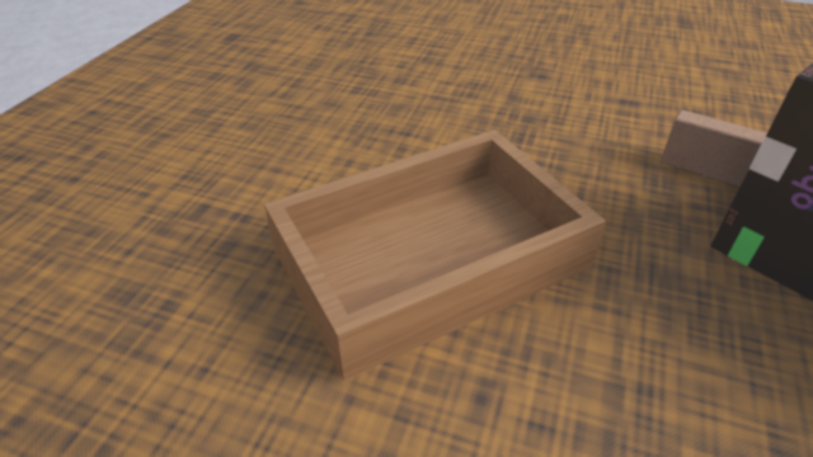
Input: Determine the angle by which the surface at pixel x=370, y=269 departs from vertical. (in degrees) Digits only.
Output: 90
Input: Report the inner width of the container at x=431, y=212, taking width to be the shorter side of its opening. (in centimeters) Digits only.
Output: 7.3
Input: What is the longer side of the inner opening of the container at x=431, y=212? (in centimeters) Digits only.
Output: 11.9
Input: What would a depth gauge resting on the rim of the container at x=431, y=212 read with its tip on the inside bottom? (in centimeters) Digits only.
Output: 2.4
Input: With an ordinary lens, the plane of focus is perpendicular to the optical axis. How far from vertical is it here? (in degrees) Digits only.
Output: 43
